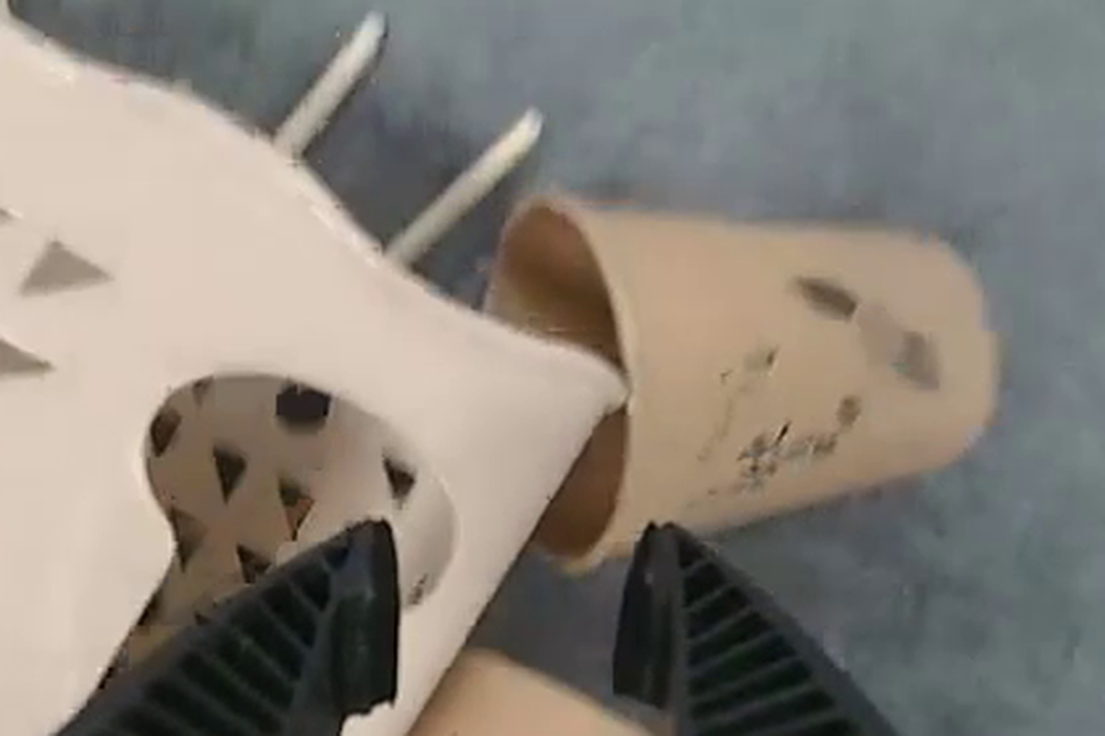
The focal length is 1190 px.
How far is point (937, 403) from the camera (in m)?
0.23
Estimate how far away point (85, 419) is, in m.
0.18
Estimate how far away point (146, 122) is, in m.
0.18
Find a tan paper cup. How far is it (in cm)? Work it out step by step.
Position in the image: (809, 361)
Endpoints: (720, 222), (780, 511)
Apparent span = sqrt((780 - 720)**2 + (511 - 222)**2) = 295 px
Physical span ~ 5.6 cm
Depth = focal length * physical span / apparent span = 1190 * 5.6 / 295 = 22.6 cm
